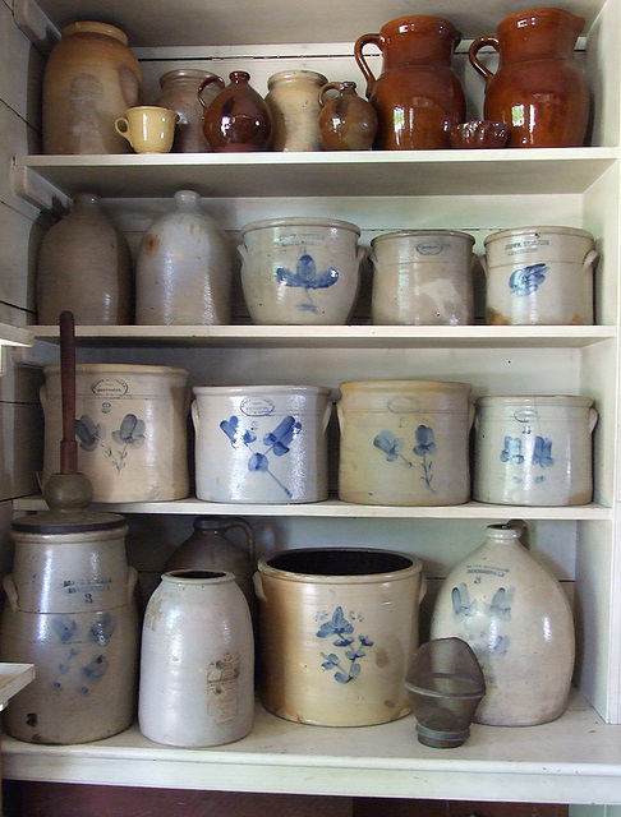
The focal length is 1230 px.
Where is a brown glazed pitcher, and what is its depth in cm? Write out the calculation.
Position in the image: (537, 79)
Edges: (525, 12), (548, 147)
Size in the image = √((548 - 525)² + (147 - 12)²) = 137 px
Actual size ≈ 25.3 cm
Depth = focal length × actual size / size in the image = 1230 × 25.3 / 137 = 227.1 cm
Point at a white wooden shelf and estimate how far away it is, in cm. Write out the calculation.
Position in the image: (314, 174)
Edges: (13, 179), (616, 158)
Size in the image = √((616 - 13)² + (179 - 158)²) = 603 px
Actual size ≈ 113.6 cm
Depth = focal length × actual size / size in the image = 1230 × 113.6 / 603 = 231.7 cm
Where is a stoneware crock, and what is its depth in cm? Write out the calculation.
Position in the image: (337, 633)
Edges: (329, 725), (346, 548)
Size in the image = √((346 - 329)² + (725 - 548)²) = 178 px
Actual size ≈ 31.7 cm
Depth = focal length × actual size / size in the image = 1230 × 31.7 / 178 = 219.1 cm
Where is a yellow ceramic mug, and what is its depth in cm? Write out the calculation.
Position in the image: (148, 128)
Edges: (114, 124), (174, 132)
Size in the image = √((174 - 114)² + (132 - 124)²) = 61 px
Actual size ≈ 11.3 cm
Depth = focal length × actual size / size in the image = 1230 × 11.3 / 61 = 227.9 cm
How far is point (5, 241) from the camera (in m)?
2.265
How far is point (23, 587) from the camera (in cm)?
211.9
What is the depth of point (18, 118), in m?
2.319
